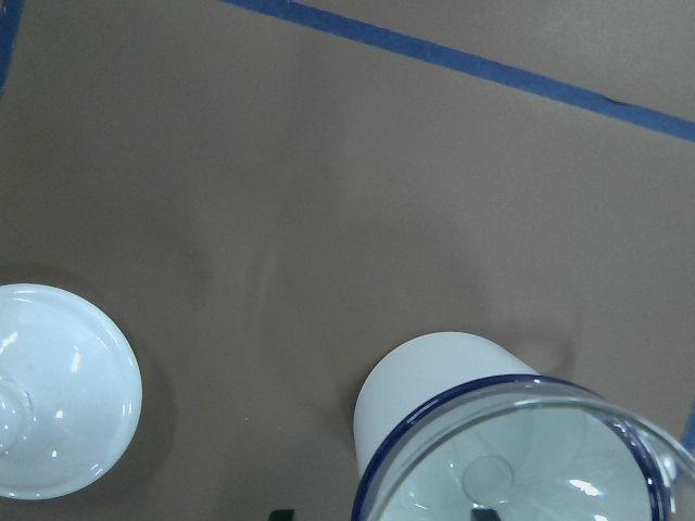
Prompt: Where along the depth axis is pixel (x=177, y=266), counting from the camera?
Response: 255 mm.

Prompt: I need to know if pixel (x=534, y=288) is closer than 400 mm to the camera.
Response: Yep.

Prompt: camera to pixel (x=38, y=418) distance pls
Response: 238 mm.

Prompt: Distance of pixel (x=654, y=138) from the lens?
Response: 260 mm.

Prompt: Is pixel (x=212, y=435) less than 140 mm away from where the picture was taken?
Response: Nope.

Prompt: distance camera pixel (x=551, y=327)
Response: 266 mm.

Prompt: Camera-to-pixel (x=270, y=465) range?
Response: 266 mm.

